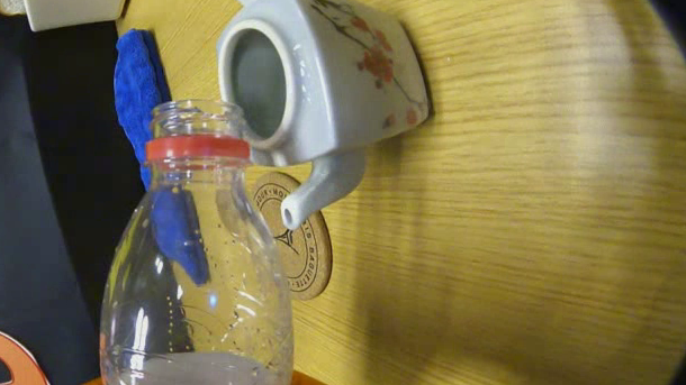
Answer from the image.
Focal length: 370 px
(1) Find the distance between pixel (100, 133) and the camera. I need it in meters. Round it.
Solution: 0.46 meters
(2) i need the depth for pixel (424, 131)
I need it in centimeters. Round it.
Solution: 16 centimeters
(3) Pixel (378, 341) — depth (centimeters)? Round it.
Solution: 21 centimeters
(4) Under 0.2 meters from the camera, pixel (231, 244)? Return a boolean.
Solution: True
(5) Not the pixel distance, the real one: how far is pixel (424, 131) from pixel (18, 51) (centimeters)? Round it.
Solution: 59 centimeters
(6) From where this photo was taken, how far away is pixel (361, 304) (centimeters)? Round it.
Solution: 22 centimeters
